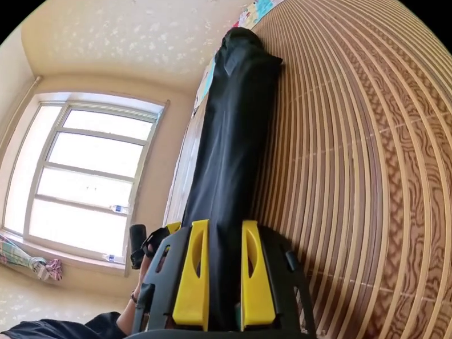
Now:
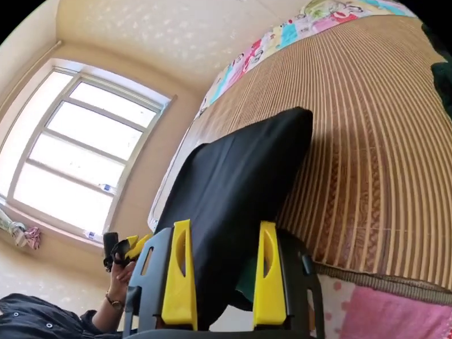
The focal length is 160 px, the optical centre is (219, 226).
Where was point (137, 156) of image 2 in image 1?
[142, 171]
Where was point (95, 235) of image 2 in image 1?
[115, 258]
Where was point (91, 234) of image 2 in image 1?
[111, 257]
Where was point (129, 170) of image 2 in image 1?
[137, 187]
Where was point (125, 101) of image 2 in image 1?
[118, 118]
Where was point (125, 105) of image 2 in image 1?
[119, 122]
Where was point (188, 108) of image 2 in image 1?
[182, 110]
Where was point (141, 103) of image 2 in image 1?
[136, 117]
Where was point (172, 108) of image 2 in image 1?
[167, 114]
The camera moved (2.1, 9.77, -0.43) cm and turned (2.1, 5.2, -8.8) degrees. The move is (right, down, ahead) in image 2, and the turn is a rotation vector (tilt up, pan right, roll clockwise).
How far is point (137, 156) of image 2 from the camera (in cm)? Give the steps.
In image 1: (142, 171)
Lens distortion: too large to triangulate
Depth by eye ≈ 151.9 cm
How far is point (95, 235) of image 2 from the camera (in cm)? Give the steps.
In image 1: (115, 258)
Lens distortion: too large to triangulate
Depth by eye ≈ 139.8 cm
